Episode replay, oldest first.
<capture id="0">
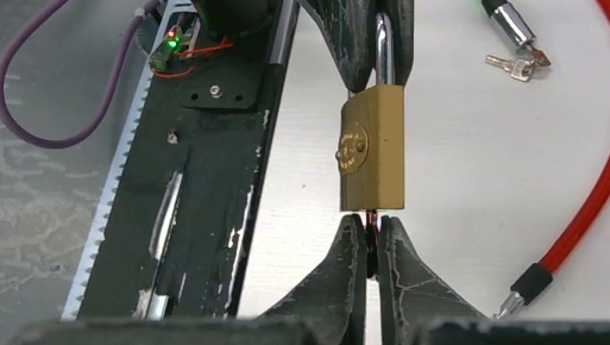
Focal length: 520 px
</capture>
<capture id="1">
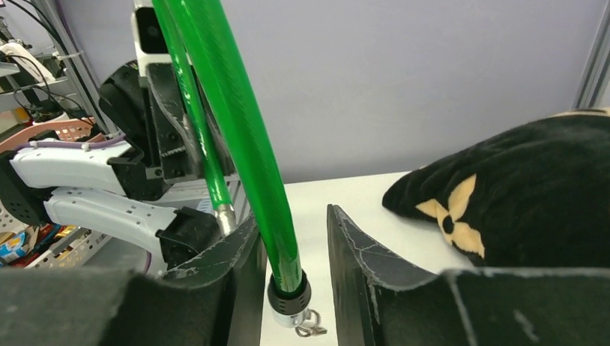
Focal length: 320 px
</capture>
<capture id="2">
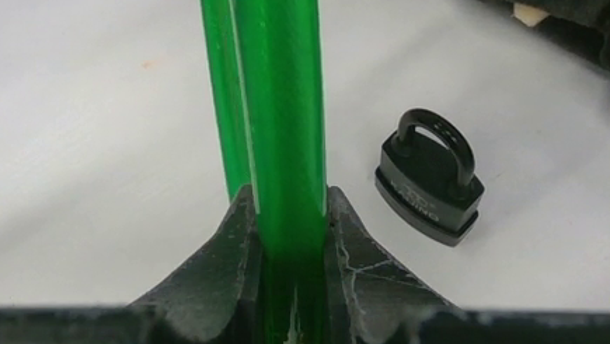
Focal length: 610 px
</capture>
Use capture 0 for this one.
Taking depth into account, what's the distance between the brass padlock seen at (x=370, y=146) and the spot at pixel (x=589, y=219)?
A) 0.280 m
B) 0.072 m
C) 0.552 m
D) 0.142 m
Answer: A
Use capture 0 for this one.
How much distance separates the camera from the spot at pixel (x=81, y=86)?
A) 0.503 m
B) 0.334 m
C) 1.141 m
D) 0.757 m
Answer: A
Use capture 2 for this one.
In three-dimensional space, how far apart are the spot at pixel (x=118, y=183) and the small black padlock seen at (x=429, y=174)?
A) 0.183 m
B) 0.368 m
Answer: A
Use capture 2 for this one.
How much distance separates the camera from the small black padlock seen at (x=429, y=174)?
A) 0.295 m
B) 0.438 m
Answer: A
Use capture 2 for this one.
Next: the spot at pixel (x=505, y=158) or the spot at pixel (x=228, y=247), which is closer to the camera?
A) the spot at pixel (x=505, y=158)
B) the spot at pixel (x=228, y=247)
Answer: B
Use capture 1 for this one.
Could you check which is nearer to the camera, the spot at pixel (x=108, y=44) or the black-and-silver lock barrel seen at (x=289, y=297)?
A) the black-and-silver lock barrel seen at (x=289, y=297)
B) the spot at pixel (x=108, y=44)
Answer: A
